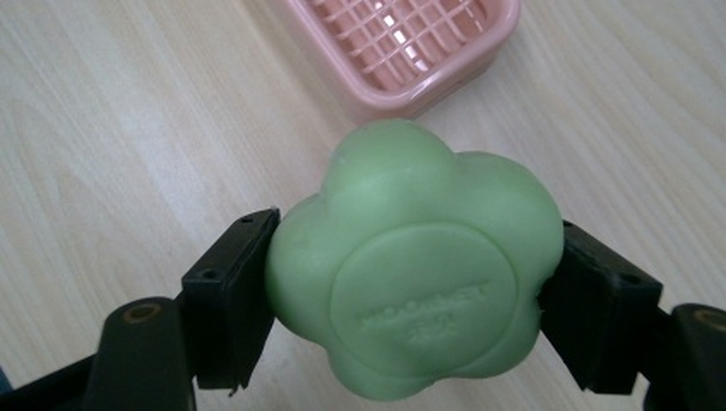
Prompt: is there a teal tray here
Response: no

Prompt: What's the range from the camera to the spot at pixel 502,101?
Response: I'd say 18.7 centimetres.

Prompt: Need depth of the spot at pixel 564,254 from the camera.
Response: About 7.8 centimetres.

